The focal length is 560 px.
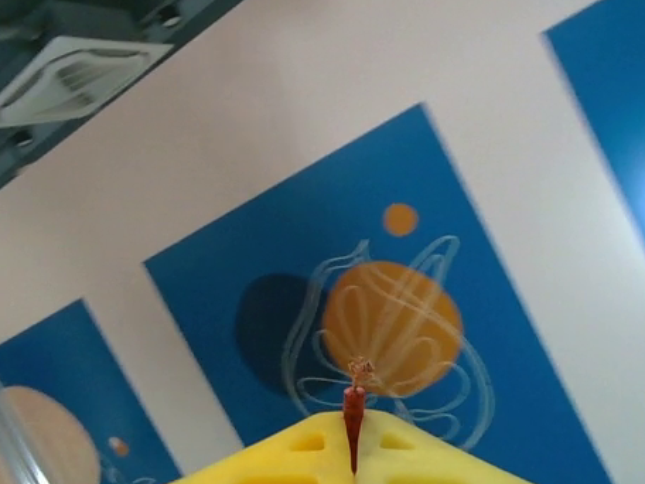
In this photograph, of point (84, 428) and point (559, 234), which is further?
point (84, 428)

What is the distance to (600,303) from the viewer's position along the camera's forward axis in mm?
529

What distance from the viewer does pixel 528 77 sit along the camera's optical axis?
1.657 ft

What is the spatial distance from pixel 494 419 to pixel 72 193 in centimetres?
59.7

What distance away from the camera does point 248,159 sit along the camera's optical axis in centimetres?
63.6

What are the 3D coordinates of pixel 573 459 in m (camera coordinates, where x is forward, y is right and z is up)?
(0.578, 0.268, -0.232)

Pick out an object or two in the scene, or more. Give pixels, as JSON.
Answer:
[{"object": "red cable", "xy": [352, 412]}]

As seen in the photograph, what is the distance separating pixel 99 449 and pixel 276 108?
0.594 metres

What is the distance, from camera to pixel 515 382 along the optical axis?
581 mm

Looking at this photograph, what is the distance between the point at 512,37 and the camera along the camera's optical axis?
1.649ft

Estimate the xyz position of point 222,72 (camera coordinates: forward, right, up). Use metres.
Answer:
(0.622, -0.110, 0.188)

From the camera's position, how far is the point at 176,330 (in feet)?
2.419

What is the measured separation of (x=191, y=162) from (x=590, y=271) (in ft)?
1.489

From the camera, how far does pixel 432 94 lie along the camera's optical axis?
0.542 m

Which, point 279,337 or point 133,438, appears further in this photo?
point 133,438

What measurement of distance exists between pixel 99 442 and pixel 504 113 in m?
0.738

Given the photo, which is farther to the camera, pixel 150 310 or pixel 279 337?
pixel 150 310

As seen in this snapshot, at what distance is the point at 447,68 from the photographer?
53.1 centimetres
